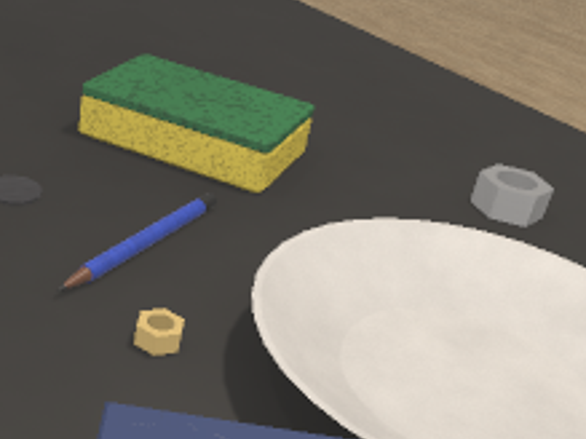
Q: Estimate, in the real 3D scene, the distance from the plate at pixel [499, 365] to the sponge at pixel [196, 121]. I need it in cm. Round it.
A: It comes to 19 cm.
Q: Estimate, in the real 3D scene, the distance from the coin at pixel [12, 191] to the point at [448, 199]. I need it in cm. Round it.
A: It comes to 22 cm.
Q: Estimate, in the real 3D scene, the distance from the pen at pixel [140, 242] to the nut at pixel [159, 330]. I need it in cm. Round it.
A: It comes to 7 cm.
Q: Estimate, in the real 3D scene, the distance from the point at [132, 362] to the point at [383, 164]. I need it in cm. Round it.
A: It comes to 24 cm.
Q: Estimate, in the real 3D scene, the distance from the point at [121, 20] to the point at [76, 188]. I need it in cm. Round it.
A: It comes to 27 cm.
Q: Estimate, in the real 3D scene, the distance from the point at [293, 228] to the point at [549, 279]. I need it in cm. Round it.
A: It comes to 11 cm.
